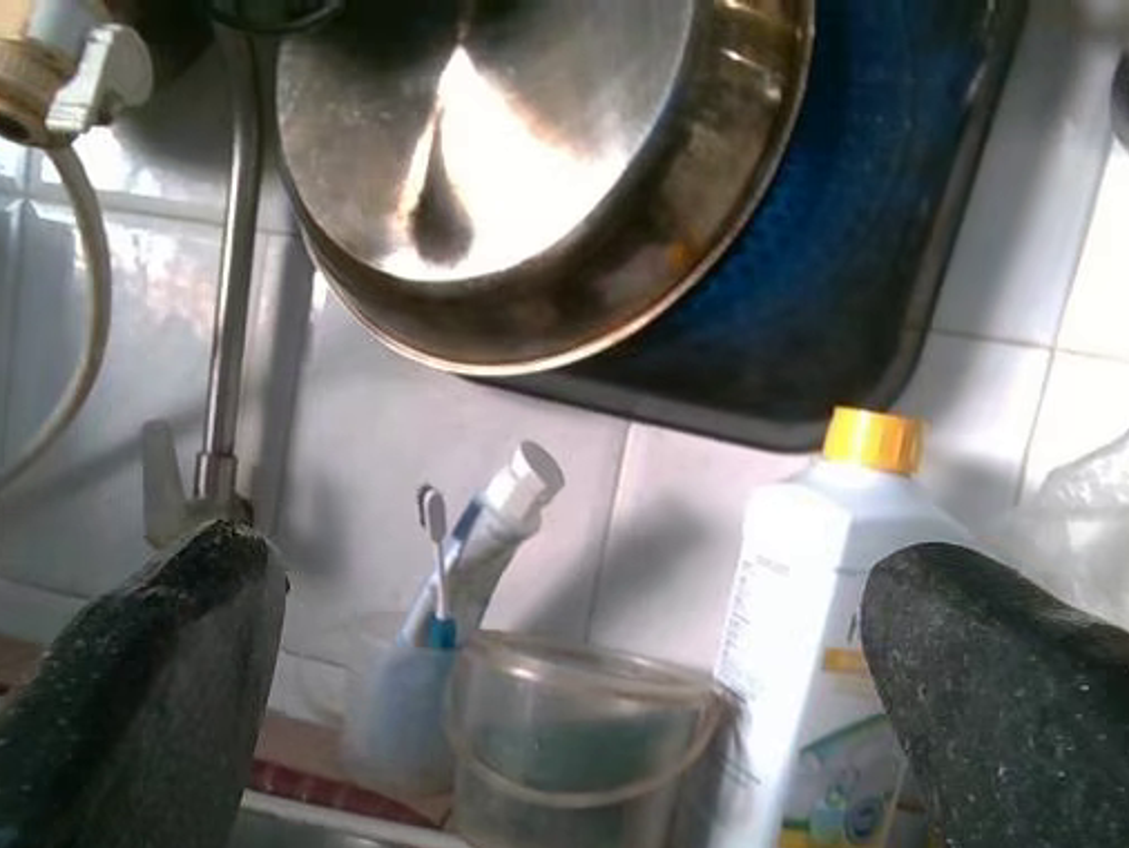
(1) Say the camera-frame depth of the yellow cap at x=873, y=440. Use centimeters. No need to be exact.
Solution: Its depth is about 37 centimeters.
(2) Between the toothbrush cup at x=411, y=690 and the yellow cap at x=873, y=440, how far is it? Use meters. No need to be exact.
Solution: Somewhere around 0.24 meters.
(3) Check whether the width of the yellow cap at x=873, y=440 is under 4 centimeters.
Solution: yes
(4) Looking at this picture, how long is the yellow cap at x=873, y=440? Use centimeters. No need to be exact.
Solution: Around 4 centimeters, longest side.
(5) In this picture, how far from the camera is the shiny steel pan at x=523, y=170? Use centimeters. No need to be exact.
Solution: 38 centimeters, roughly.
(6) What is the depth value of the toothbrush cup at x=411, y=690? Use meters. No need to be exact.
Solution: About 0.44 meters from the camera.
